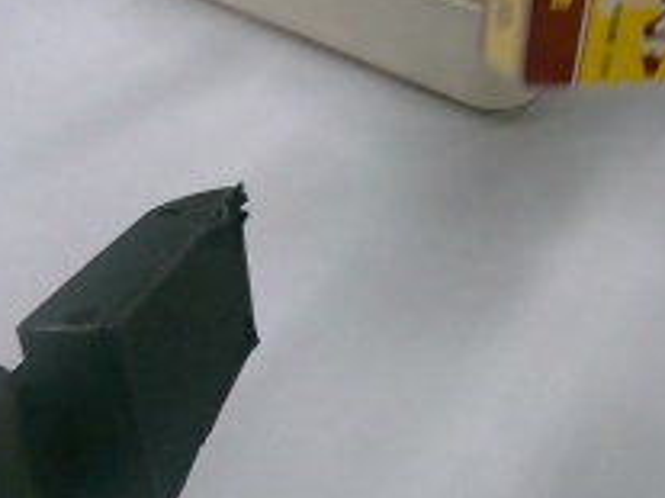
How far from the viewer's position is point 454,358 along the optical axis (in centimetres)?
20.6

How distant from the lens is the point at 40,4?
0.36 meters

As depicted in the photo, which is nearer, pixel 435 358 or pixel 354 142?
pixel 435 358

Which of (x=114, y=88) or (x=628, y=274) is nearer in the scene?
(x=628, y=274)

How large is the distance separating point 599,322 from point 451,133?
10.4 cm

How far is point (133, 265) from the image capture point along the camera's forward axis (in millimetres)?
86

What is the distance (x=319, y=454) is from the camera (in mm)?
188

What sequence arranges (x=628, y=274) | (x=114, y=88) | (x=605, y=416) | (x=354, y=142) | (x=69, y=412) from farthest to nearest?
1. (x=114, y=88)
2. (x=354, y=142)
3. (x=628, y=274)
4. (x=605, y=416)
5. (x=69, y=412)

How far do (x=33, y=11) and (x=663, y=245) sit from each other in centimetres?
30.1

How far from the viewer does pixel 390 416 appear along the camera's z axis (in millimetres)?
194

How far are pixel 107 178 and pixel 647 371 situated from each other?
0.20m

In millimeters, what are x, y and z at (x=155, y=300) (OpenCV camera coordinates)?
(-19, 6, 82)

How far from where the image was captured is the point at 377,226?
0.806 ft

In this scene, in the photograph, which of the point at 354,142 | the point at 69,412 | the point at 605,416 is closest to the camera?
the point at 69,412

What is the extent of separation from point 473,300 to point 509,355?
0.02 metres

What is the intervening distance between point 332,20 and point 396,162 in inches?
2.77

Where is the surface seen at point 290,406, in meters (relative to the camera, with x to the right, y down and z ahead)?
(-0.011, 0.044, 0.199)

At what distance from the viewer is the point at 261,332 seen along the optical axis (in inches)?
8.56

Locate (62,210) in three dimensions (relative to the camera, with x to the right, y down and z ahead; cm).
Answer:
(-9.0, -1.3, 26.0)

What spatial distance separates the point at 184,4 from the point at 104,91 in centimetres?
7.4

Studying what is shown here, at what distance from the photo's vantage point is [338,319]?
0.22 meters

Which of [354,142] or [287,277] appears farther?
[354,142]

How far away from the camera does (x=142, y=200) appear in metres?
0.26
